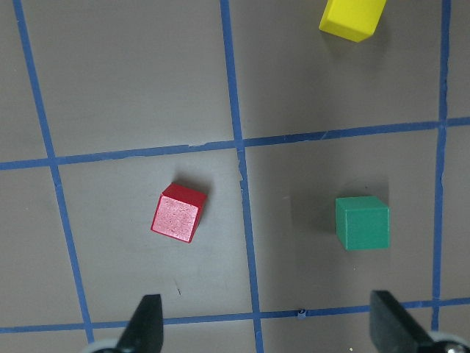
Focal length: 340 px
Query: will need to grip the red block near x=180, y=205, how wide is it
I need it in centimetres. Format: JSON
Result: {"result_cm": 4.9}
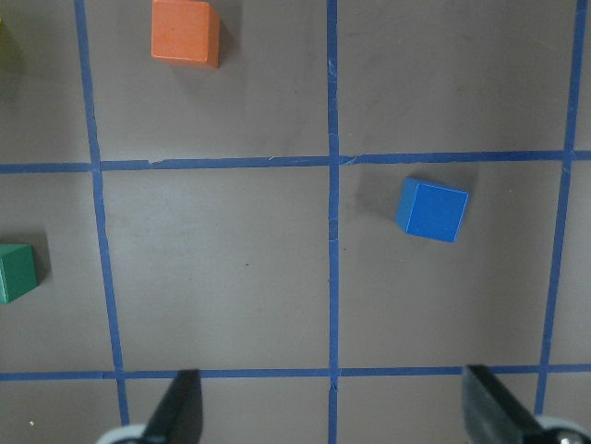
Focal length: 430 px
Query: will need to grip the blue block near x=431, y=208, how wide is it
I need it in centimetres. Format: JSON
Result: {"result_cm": 6.2}
